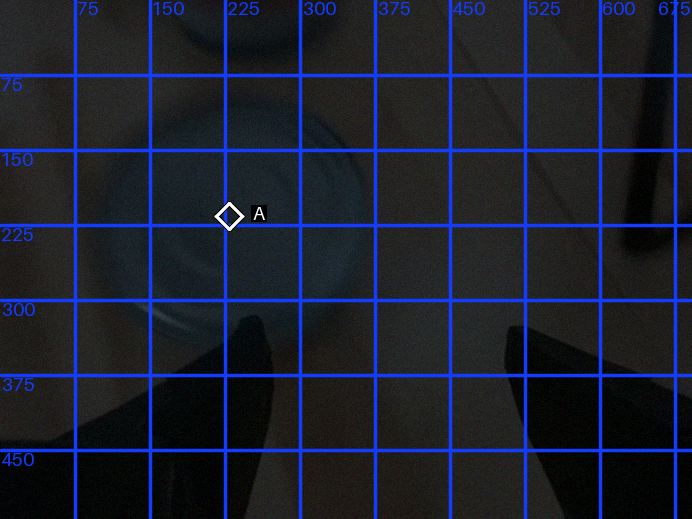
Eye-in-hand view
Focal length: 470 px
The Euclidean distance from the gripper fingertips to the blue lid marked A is 67 mm.
